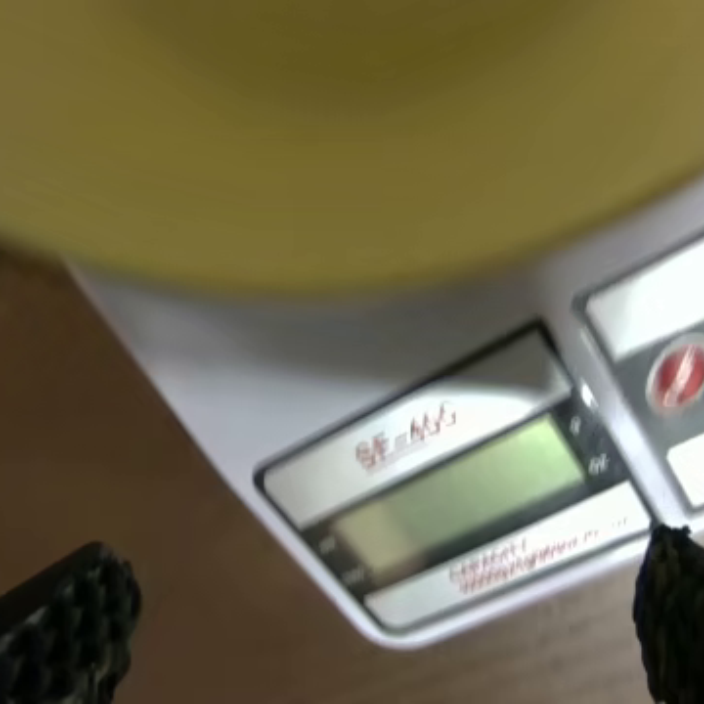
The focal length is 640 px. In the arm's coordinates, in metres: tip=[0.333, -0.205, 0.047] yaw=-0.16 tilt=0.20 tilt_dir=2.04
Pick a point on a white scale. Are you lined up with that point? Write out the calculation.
White scale: pixel (456, 433)
Spot straight below the gripper: (404, 469)
Offset right in the picture: about 0.011 m
Offset up in the picture: about 0.009 m
Picture right, in the arm's axes = (cos(yaw), sin(yaw)) = (cos(-0.16), sin(-0.16)) = (0.987, -0.159)
Picture up, in the arm's axes = (-sin(yaw), cos(yaw)) = (0.159, 0.987)
Move = offset right * picture right + offset up * picture up = 0.011 * (0.987, -0.159) + 0.009 * (0.159, 0.987) = (0.012, 0.007) m
Goal = tip + move = (0.333, -0.205) + (0.012, 0.007) = (0.345, -0.198) m
Length of the move = sqrt(0.012^2 + 0.007^2) = 0.014 m
Lined up (within 0.02 m)? 0.014 < 0.02, so yes
